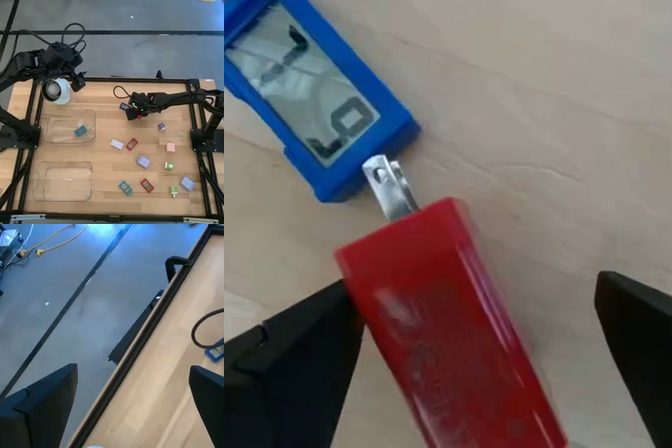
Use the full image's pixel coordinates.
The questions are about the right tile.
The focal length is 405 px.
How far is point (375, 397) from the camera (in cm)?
12.8
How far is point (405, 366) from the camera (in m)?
0.09
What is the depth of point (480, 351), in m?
0.09
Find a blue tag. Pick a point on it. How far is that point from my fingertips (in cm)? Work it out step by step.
Where the fingertips would meet: pixel (488, 291), depth ≈ 10.9 cm
Blue tag: pixel (299, 92), depth ≈ 11.9 cm
Forward = object depth − fingertip depth = 11.9 − 10.9 = 1.0 cm
Right of the fingertips ≈ -5.5 cm
Down from the fingertips ≈ -5.7 cm
Distance = √(forward² + right² + down²) = √(1.0² + (-5.5)² + (-5.7)²) = 8.0 cm
